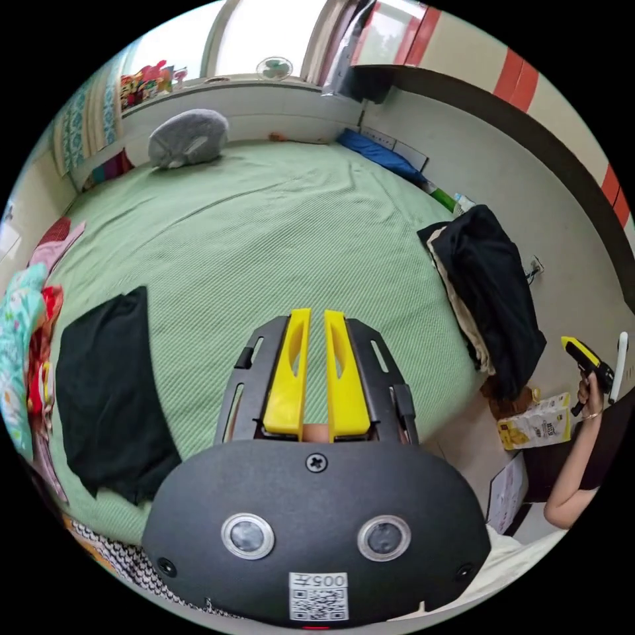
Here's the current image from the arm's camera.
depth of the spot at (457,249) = 375mm
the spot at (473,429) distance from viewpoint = 880mm
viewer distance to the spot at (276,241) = 421mm
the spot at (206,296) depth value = 322mm
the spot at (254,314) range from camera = 330mm
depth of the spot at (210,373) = 268mm
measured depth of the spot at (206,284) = 331mm
